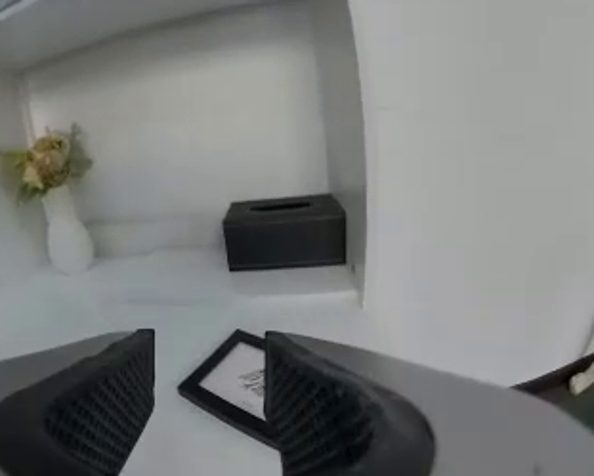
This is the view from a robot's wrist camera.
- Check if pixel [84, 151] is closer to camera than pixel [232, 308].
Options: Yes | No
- No
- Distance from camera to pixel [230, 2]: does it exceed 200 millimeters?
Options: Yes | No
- Yes
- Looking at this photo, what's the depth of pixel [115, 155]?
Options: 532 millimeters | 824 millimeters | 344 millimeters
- 532 millimeters
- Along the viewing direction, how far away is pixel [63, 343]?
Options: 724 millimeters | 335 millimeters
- 335 millimeters
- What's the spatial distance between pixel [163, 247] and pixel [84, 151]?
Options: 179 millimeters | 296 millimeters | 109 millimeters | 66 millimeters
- 296 millimeters
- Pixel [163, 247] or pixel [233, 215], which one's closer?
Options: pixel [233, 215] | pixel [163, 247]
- pixel [233, 215]
